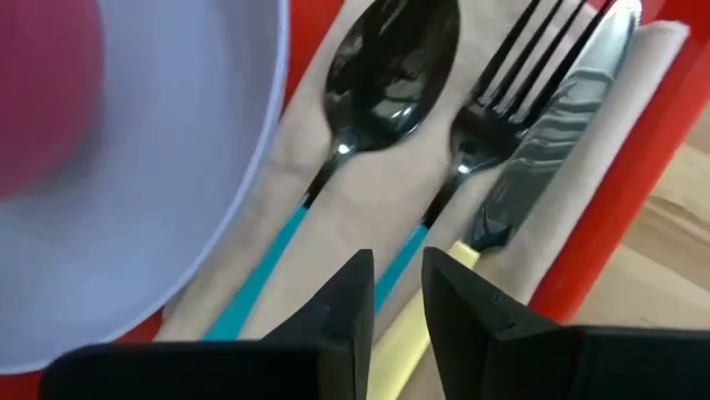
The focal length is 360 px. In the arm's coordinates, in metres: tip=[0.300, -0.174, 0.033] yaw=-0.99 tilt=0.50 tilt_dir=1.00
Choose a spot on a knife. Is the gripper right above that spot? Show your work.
Knife: pixel (553, 135)
Spot straight below the gripper: (406, 257)
Offset right in the picture: about 0.052 m
Offset up in the picture: about 0.043 m
Picture right, in the arm's axes = (cos(yaw), sin(yaw)) = (cos(-0.99), sin(-0.99)) = (0.549, -0.836)
Picture up, in the arm's axes = (-sin(yaw), cos(yaw)) = (0.836, 0.549)
Move = offset right * picture right + offset up * picture up = 0.052 * (0.549, -0.836) + 0.043 * (0.836, 0.549) = (0.064, -0.020) m
New position = tip + move = (0.300, -0.174) + (0.064, -0.020) = (0.364, -0.194) m
Length of the move = sqrt(0.064^2 + (-0.020)^2) = 0.067 m
Lined up (within 0.02 m)? 0.067 >= 0.02, so no
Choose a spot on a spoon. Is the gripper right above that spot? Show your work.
Spoon: pixel (393, 60)
Spot straight below the gripper: (406, 257)
Offset right in the picture: about -0.003 m
Offset up in the picture: about 0.072 m
Picture right, in the arm's axes = (cos(yaw), sin(yaw)) = (cos(-0.99), sin(-0.99)) = (0.549, -0.836)
Picture up, in the arm's axes = (-sin(yaw), cos(yaw)) = (0.836, 0.549)
Move = offset right * picture right + offset up * picture up = -0.003 * (0.549, -0.836) + 0.072 * (0.836, 0.549) = (0.059, 0.042) m
New position = tip + move = (0.300, -0.174) + (0.059, 0.042) = (0.359, -0.132) m
Length of the move = sqrt(0.059^2 + 0.042^2) = 0.072 m
Lined up (within 0.02 m)? 0.072 >= 0.02, so no
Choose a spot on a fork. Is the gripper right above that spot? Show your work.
Fork: pixel (492, 121)
Spot straight below the gripper: (406, 257)
Offset right in the picture: about 0.032 m
Offset up in the picture: about 0.051 m
Picture right, in the arm's axes = (cos(yaw), sin(yaw)) = (cos(-0.99), sin(-0.99)) = (0.549, -0.836)
Picture up, in the arm's axes = (-sin(yaw), cos(yaw)) = (0.836, 0.549)
Move = offset right * picture right + offset up * picture up = 0.032 * (0.549, -0.836) + 0.051 * (0.836, 0.549) = (0.060, 0.001) m
New position = tip + move = (0.300, -0.174) + (0.060, 0.001) = (0.360, -0.173) m
Length of the move = sqrt(0.060^2 + 0.001^2) = 0.060 m
Lined up (within 0.02 m)? 0.060 >= 0.02, so no
